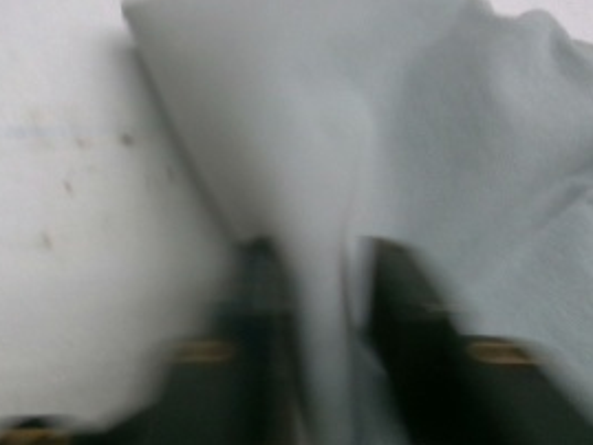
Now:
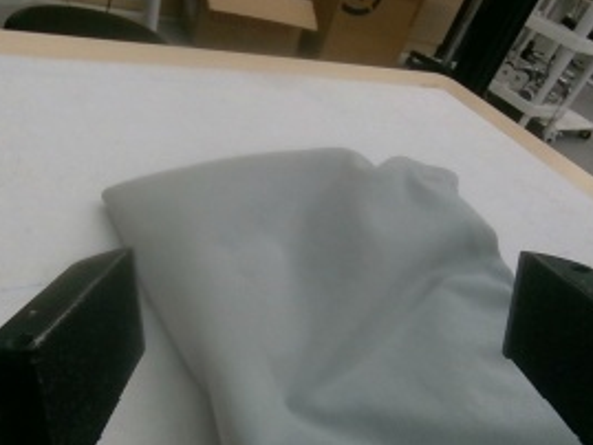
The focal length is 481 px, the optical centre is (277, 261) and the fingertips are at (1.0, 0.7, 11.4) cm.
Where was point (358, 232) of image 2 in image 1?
[482, 105]
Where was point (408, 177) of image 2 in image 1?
[555, 38]
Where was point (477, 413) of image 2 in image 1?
out of view
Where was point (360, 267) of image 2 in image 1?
[480, 156]
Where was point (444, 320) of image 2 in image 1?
[586, 247]
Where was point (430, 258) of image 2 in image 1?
[579, 156]
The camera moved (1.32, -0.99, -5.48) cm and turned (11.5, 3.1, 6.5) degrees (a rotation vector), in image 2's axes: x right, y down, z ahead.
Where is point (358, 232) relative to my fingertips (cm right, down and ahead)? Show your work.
Match in image 1: (482, 105)
Lens distortion: small
Corrected for the turn = (482, 105) rotated by (-11.5, -3.1, -6.5) degrees = (431, 189)
Parallax in x = 431 - 358 = 73 px
Pixels from centre = 431 - 277 = 154 px
Depth = (focal length * move right - pixels from centre * move ahead) / parallax = (481 * 1.32 - 154 * (-5.48)) / 73 = (634.92 - (-843.92)) / 73 = 1478.84 / 73 = 20.3 cm
Right of the camera = (x - centre x) * depth / focal length = (358 - 277) * 20.3 / 481 = 3.4 cm
Down from the camera = (y - centre y) * depth / focal length = (232 - 261) * 20.3 / 481 = -1.2 cm
Offset = (right, down, depth) - fingertips = (3.4, -1.2, 20.3) - (1.0, 0.7, 11.4) = (2.4, -1.9, 8.9) cm
Between the fingers? no
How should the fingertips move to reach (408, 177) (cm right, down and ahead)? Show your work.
Match in image 1: (555, 38)
Lens distortion: small
Corrected for the turn = (555, 38) rotated by (-11.5, -3.1, -6.5) degrees = (484, 126)
Parallax in x = 484 - 408 = 76 px
Pixels from centre = 484 - 277 = 207 px
Depth = (focal length * move right - pixels from centre * move ahead) / parallax = (481 * 1.32 - 207 * (-5.48)) / 76 = (634.92 - (-1134.36)) / 76 = 1769.28 / 76 = 23.3 cm
Right of the camera = (x - centre x) * depth / focal length = (408 - 277) * 23.3 / 481 = 6.3 cm
Down from the camera = (y - centre y) * depth / focal length = (177 - 261) * 23.3 / 481 = -4.1 cm
Offset = (right, down, depth) - fingertips = (6.3, -4.1, 23.3) - (1.0, 0.7, 11.4) = (5.3, -4.8, 11.9) cm
Between the fingers? no
